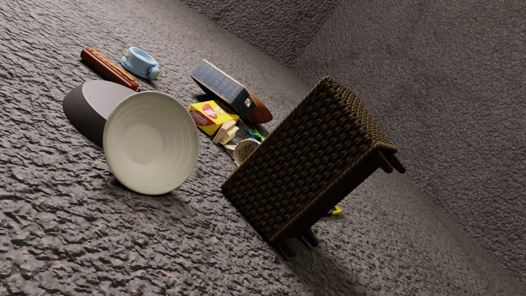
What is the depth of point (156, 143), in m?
0.627
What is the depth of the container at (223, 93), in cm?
120.1
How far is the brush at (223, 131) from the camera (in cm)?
102.7
